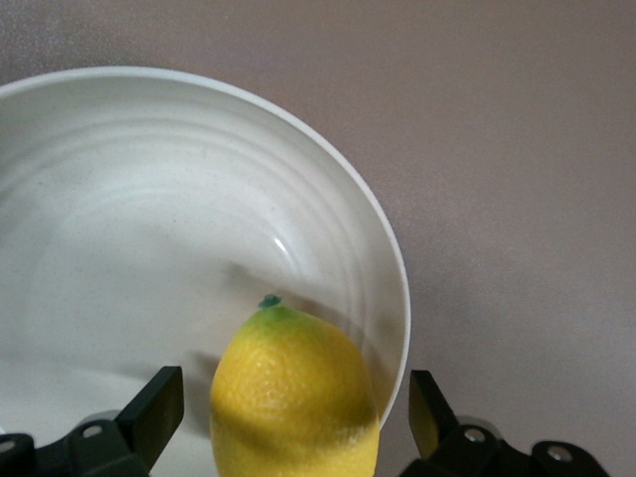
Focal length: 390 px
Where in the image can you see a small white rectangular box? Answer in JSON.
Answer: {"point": null}
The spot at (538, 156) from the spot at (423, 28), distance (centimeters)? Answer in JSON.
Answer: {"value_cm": 8.3}
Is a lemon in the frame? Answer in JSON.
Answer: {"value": true}
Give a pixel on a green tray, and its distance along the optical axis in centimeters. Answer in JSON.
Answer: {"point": null, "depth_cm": null}
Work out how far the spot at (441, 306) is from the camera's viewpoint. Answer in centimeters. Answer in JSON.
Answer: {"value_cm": 19.1}
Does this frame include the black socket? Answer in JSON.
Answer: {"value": false}
